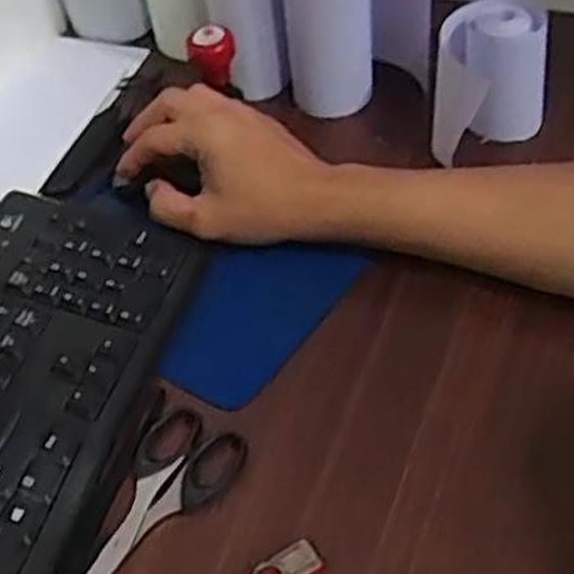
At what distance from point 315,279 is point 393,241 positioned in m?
0.054

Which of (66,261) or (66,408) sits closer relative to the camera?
(66,408)

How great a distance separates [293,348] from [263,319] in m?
0.026

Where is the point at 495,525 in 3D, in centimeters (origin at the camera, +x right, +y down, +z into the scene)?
(10.5, 12.0, 45.4)

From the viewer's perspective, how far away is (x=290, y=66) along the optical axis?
2.403 feet

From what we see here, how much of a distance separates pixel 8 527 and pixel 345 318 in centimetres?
22.4

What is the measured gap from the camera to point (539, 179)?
0.543 m

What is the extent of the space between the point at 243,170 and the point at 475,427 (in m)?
0.213

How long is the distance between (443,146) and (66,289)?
0.283 metres

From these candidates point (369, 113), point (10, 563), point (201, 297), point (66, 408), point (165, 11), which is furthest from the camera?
point (165, 11)

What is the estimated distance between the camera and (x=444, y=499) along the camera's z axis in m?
0.464

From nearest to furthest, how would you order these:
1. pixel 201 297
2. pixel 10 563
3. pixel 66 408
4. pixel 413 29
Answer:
pixel 10 563 < pixel 66 408 < pixel 201 297 < pixel 413 29

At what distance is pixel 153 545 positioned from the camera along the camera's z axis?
46.3cm

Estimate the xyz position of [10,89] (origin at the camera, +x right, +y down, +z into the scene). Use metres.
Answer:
(-0.243, -0.174, 0.793)

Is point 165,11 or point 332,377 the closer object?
point 332,377

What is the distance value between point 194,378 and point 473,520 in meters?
0.178

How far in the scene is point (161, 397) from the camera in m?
0.521

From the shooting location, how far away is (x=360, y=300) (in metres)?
0.548

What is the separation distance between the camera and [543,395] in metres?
0.498

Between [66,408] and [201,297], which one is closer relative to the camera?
[66,408]

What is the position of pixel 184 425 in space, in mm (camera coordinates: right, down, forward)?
(-58, 79, 509)

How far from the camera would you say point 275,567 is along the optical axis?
441mm

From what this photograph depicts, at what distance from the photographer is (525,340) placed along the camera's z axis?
521 millimetres
